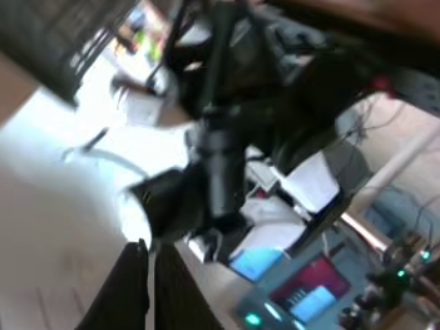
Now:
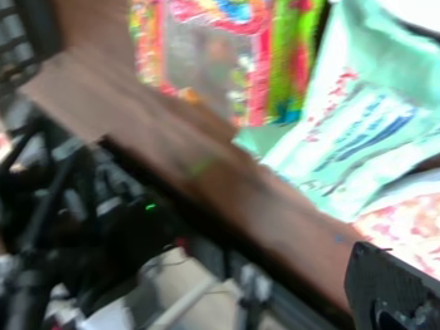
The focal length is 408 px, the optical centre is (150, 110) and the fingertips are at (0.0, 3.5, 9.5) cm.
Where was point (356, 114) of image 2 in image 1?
out of view
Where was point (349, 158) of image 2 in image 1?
out of view
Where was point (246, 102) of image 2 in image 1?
out of view
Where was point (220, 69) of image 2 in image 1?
out of view
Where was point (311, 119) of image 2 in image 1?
out of view
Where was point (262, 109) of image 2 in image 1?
out of view
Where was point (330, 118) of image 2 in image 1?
out of view
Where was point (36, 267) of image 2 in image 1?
[223, 127]
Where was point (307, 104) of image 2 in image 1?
out of view
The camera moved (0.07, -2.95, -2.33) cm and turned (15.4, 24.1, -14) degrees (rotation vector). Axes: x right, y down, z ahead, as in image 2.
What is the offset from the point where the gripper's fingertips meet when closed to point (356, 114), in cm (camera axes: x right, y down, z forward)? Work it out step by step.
Match in image 1: out of view, so can't triangulate
Depth ≈ 18.9 cm
Right of the camera = (x − centre x) × depth / focal length = (356 − 150) × 18.9 / 408 = 9.5 cm
Down from the camera = (y − centre y) × depth / focal length = (114 − 110) × 18.9 / 408 = 0.2 cm
Offset = (right, down, depth) − fingertips = (9.5, 0.2, 18.9) − (0.0, 3.5, 9.5) = (9.5, -3.3, 9.4) cm
If I closed now, would that point be between the fingertips? no
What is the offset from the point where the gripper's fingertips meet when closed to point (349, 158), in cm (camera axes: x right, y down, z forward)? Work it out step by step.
Match in image 1: out of view, so can't triangulate
Depth ≈ 21.1 cm
Right of the camera = (x − centre x) × depth / focal length = (349 − 150) × 21.1 / 408 = 10.3 cm
Down from the camera = (y − centre y) × depth / focal length = (158 − 110) × 21.1 / 408 = 2.5 cm
Offset = (right, down, depth) − fingertips = (10.3, 2.5, 21.1) − (0.0, 3.5, 9.5) = (10.3, -1.0, 11.6) cm
If I closed now, would that point be between the fingertips? no
